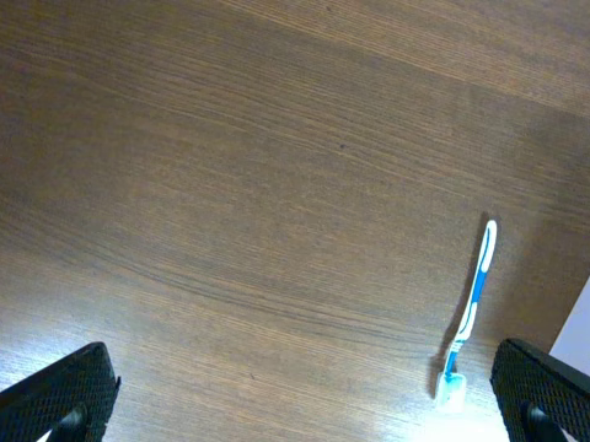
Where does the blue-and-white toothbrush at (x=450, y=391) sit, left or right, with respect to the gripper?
right
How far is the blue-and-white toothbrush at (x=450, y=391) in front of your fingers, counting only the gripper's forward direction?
approx. 8 inches
